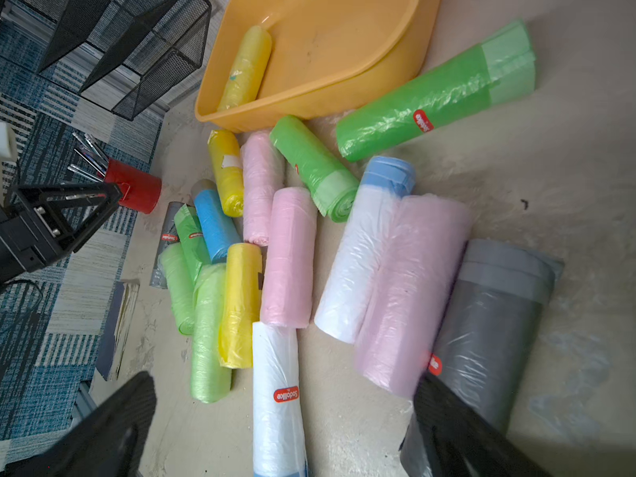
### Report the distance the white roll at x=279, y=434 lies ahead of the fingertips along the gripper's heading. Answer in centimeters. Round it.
8 cm

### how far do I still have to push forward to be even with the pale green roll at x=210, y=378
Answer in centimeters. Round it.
14 cm

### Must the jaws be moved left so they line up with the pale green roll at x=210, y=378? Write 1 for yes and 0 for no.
1

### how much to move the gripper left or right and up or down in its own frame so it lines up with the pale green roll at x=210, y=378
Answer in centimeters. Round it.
9 cm left, then 19 cm down

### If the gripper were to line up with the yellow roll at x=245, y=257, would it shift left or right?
left

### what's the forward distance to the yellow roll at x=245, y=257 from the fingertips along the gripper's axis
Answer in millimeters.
218 mm

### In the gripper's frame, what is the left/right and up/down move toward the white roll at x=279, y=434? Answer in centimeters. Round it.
1 cm left, then 16 cm down

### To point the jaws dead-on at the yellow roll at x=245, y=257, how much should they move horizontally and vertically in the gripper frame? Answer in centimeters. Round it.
5 cm left, then 8 cm down

